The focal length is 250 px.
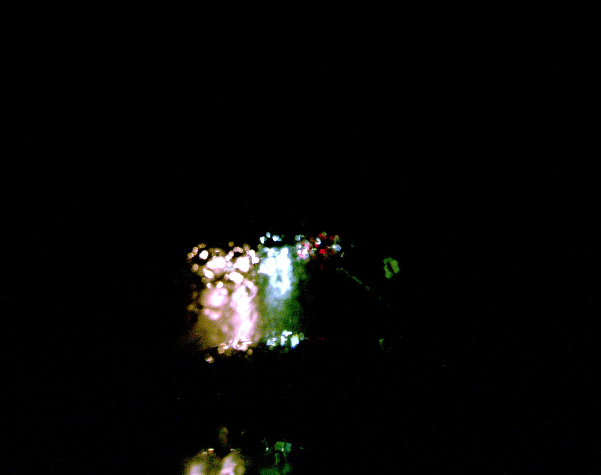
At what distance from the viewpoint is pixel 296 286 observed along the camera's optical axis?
867 cm

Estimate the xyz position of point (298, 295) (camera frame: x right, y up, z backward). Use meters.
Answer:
(-0.07, -1.66, -7.23)

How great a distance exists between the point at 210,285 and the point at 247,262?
2.68 metres

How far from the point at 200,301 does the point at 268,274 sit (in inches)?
201

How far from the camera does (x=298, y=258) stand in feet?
80.3

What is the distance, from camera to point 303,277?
11.0m

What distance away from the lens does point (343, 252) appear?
94.7 feet

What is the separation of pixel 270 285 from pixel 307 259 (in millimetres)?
15558

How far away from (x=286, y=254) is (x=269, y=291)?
20.6 m

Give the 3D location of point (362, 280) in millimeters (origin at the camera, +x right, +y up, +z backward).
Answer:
(2341, -1588, -9282)

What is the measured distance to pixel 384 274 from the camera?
8191 millimetres

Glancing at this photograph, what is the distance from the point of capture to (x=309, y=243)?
80.6 ft

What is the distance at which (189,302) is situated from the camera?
6376mm

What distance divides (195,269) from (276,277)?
6.94 m

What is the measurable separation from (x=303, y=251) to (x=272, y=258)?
17.4 ft

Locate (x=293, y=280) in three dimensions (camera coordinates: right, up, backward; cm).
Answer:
(-29, -173, -996)

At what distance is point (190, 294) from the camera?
7461mm

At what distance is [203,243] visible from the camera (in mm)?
36038
